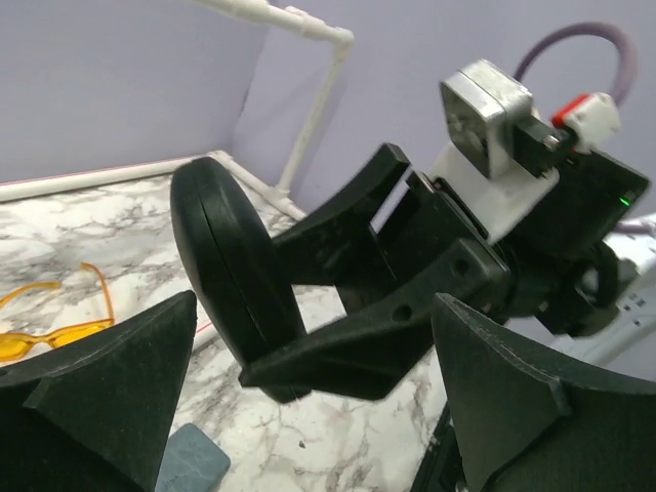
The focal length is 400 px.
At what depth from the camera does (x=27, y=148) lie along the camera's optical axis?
613mm

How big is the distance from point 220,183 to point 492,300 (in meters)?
0.120

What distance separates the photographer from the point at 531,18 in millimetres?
646

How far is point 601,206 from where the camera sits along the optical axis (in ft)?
0.691

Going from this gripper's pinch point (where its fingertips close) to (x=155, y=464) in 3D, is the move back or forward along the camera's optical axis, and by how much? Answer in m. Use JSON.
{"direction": "back", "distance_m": 0.035}

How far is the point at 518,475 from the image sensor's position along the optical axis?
0.081 m

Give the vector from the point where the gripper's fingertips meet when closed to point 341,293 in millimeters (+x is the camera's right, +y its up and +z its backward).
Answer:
(14, -9, -115)

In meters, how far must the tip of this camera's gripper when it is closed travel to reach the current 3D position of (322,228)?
0.085

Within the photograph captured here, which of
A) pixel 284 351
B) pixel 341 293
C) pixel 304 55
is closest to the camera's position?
pixel 284 351

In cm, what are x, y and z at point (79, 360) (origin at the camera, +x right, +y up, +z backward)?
(-5.4, -2.3, -8.4)

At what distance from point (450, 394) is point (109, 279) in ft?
1.867

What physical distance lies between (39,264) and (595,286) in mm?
636

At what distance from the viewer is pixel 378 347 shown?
0.188 m

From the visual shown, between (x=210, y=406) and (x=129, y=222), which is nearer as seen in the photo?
(x=210, y=406)

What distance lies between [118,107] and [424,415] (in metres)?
0.731

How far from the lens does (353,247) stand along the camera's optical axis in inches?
9.85

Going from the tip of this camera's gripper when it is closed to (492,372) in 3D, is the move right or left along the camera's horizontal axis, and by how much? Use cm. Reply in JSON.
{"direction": "right", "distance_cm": 4.4}

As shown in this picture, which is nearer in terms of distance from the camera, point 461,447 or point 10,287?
point 461,447

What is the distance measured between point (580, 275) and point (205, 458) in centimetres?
37.4

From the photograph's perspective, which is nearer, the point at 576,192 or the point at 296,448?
the point at 576,192

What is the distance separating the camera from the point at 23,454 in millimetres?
66

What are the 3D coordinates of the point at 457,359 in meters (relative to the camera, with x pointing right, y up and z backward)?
(0.037, -0.032, -0.119)

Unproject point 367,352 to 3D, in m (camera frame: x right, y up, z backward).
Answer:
(0.017, -0.047, -0.189)

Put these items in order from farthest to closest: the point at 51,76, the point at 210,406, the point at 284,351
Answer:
the point at 51,76
the point at 210,406
the point at 284,351

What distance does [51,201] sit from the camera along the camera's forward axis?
64.4 cm

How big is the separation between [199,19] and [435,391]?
780mm

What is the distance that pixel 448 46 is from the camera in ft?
2.366
